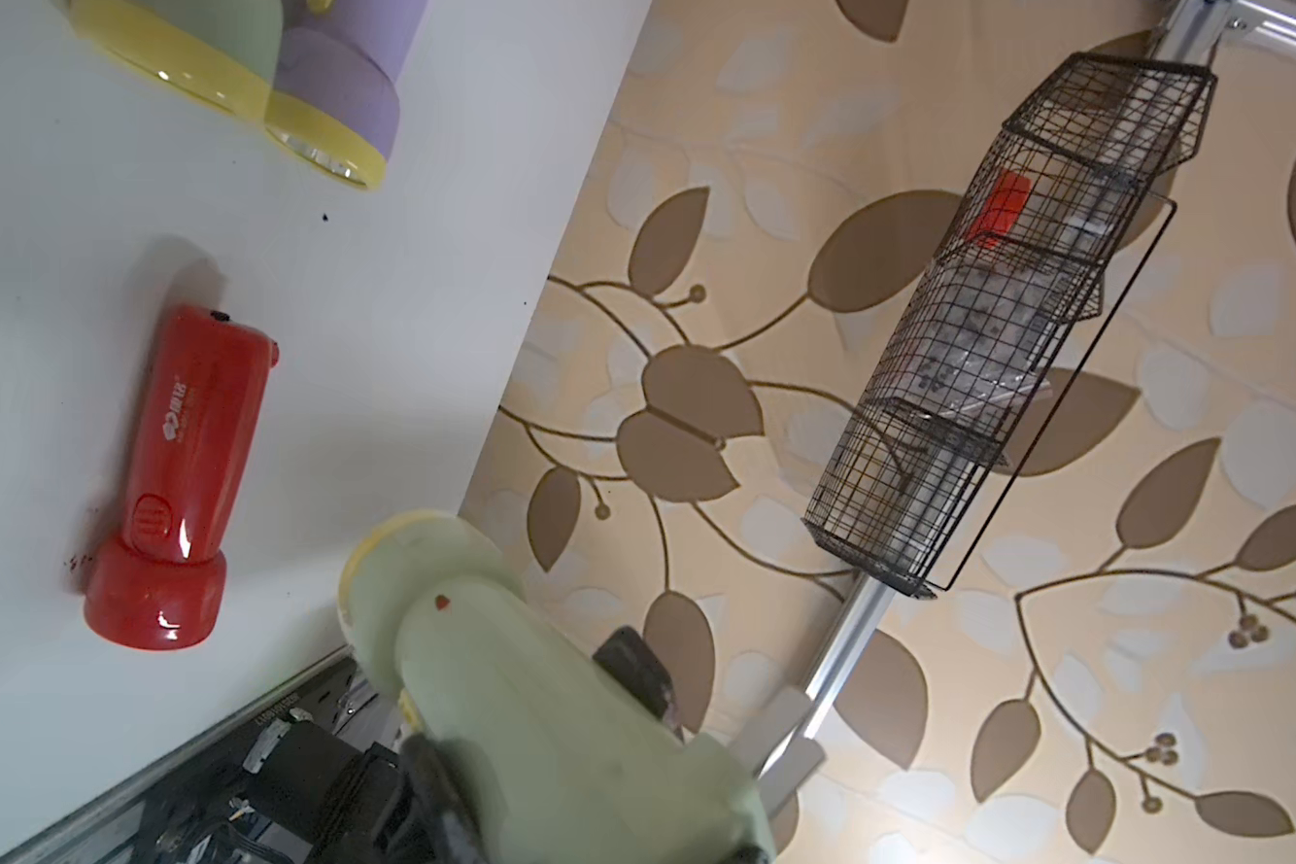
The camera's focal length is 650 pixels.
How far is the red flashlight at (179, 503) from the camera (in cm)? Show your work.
Physical size ≈ 12.1 cm
Edge pixels: (140, 647), (229, 321)
Apparent size = √((229 - 140)² + (647 - 321)²) = 338 px
Depth = focal length · physical size / apparent size = 650 · 12.1 / 338 = 23.3 cm
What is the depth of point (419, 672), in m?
0.159
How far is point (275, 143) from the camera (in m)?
0.249
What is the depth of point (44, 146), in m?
0.178
